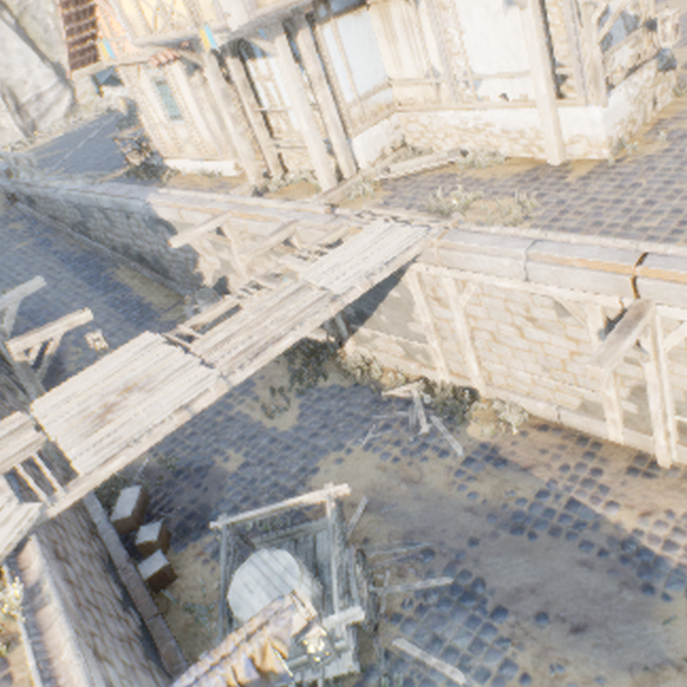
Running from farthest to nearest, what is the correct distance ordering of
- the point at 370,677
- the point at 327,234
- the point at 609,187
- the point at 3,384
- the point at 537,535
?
the point at 3,384 > the point at 327,234 > the point at 609,187 > the point at 537,535 > the point at 370,677

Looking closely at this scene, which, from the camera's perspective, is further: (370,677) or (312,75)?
(312,75)

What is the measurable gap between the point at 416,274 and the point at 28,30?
153 feet

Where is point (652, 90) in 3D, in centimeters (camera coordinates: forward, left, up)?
(1252, -618, 508)

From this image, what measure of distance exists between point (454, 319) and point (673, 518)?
4.66 metres

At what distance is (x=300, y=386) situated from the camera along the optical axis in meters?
15.2

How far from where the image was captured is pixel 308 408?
1447cm

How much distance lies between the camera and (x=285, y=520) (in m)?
12.1

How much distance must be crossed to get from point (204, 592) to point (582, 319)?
722 cm

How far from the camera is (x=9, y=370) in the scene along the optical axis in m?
18.6

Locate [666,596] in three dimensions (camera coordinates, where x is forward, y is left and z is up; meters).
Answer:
(8.66, -4.15, -3.18)

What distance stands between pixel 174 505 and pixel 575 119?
1034 centimetres

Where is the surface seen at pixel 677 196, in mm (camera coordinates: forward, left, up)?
(9989, -5269, 2328)

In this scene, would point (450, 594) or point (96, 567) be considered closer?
point (450, 594)

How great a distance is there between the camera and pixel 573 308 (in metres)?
9.82

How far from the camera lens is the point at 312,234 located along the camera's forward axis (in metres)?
13.6

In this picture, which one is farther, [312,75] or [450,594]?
[312,75]

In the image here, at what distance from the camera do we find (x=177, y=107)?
18.6 m

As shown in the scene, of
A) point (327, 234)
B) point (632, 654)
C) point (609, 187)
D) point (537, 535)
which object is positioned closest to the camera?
point (632, 654)

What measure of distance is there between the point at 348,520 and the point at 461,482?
195 centimetres

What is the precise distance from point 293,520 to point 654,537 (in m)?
5.78

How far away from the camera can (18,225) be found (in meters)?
26.6

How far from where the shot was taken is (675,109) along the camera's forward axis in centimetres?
1276
